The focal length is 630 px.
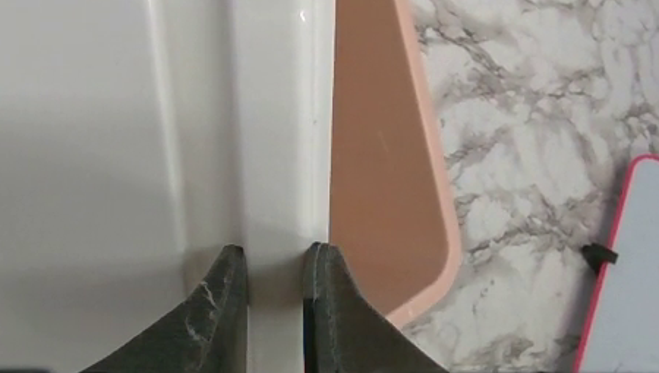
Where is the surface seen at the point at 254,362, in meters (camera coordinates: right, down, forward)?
(-0.017, 0.039, 0.143)

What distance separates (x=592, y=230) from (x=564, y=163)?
3.80 inches

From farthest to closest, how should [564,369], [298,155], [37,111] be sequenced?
[564,369]
[37,111]
[298,155]

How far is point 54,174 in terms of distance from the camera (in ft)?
0.523

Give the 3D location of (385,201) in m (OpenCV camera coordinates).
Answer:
(0.032, 0.008, 0.366)

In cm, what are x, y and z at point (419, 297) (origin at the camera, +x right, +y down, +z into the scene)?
(4.7, 5.8, 33.2)

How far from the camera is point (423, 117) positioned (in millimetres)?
329

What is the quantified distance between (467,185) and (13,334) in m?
0.474

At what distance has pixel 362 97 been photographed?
0.348m

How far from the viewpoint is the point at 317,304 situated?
10.5 cm

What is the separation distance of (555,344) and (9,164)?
64.5 cm

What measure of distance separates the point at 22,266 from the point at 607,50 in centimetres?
74.2

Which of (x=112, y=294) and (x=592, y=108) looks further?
(x=592, y=108)

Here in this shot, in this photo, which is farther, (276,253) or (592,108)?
(592,108)

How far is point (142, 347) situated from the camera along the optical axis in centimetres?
8.6

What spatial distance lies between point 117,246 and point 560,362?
2.081 ft

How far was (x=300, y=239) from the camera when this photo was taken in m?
0.136

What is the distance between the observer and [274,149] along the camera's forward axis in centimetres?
12.8

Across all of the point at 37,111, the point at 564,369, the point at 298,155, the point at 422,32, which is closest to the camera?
the point at 298,155

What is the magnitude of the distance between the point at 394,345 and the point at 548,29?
65.5 cm

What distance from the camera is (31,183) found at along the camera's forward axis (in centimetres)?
15.9

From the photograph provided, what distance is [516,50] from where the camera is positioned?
634mm

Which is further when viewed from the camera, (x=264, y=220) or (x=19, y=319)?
(x=19, y=319)
